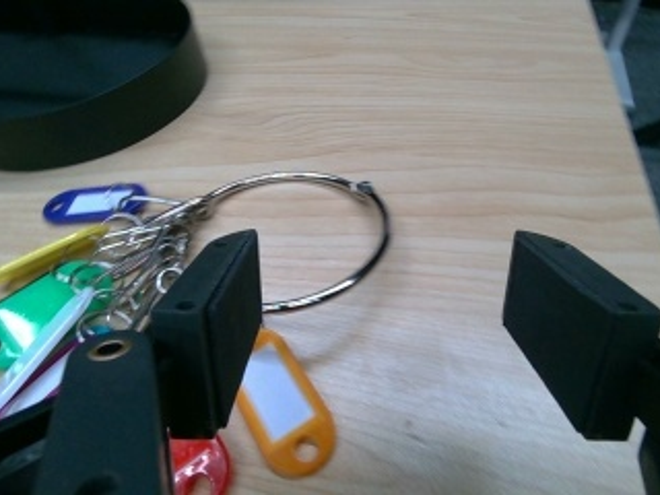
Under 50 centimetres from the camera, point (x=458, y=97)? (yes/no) Yes
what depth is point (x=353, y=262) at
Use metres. 0.169 metres
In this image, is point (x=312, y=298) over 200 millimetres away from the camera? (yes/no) No
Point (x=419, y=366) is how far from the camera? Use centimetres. 14.0 centimetres
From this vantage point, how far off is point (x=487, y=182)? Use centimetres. 19.2 centimetres
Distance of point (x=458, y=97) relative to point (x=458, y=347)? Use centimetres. 14.9 centimetres
